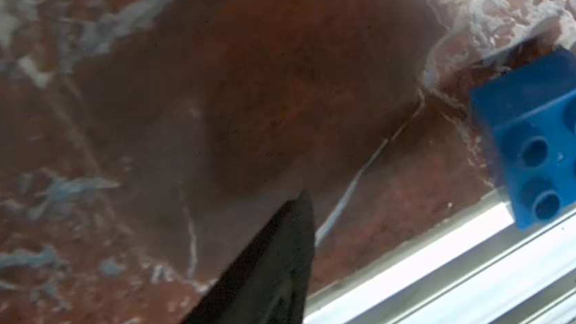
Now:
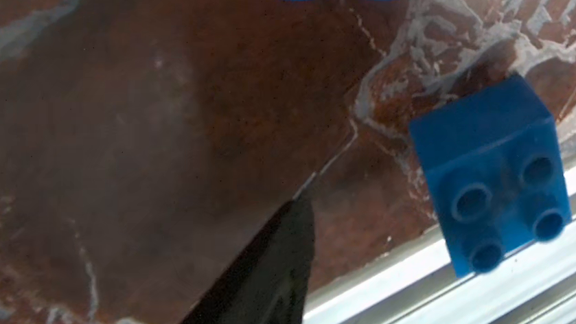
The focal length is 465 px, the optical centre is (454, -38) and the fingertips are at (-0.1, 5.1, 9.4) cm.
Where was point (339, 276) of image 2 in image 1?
[405, 240]
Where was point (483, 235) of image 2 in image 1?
[543, 187]
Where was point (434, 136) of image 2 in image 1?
[494, 101]
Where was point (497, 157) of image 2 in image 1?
[555, 113]
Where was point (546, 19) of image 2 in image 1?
out of view
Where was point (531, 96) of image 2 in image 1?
out of view
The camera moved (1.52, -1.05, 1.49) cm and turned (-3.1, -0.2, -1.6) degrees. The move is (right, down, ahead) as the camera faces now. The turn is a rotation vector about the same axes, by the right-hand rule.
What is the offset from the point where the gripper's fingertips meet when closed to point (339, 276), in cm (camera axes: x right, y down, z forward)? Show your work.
Match in image 1: (405, 240)
Lens distortion: small
Corrected for the turn = (405, 240) rotated by (3.1, 0.2, 1.6) degrees = (401, 205)
Shift in y = 205 - 276 = -71 px
Pixels from centre = 205 - (-38) = 243 px
Depth = (focal length × move down - pixels from centre × move ahead) / shift = (465 × (-1.05) - 243 × 1.49) / (-71) = (-488.25 - 362.07) / (-71) = -850.32 / (-71) = 12.0 cm
Right of the camera ≈ -3.0 cm
Down from the camera ≈ 7.6 cm
Offset = (right, down, depth) - fingertips = (-3.0, 7.6, 12.0) - (-0.1, 5.1, 9.4) = (-2.9, 2.5, 2.6) cm
Between the fingers? no
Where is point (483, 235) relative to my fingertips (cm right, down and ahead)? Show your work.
Match in image 1: (543, 187)
Lens distortion: small
Corrected for the turn = (543, 187) rotated by (3.1, 0.2, 1.6) degrees = (537, 159)
Shift in y = 159 - 235 = -76 px
Pixels from centre = 159 - (-38) = 197 px
Depth = (focal length × move down - pixels from centre × move ahead) / shift = (465 × (-1.05) - 197 × 1.49) / (-76) = (-488.25 - 293.53) / (-76) = -781.78 / (-76) = 10.3 cm
Right of the camera ≈ 0.6 cm
Down from the camera ≈ 5.7 cm
Offset = (right, down, depth) - fingertips = (0.6, 5.7, 10.3) - (-0.1, 5.1, 9.4) = (0.7, 0.6, 0.9) cm
Between the fingers? maybe
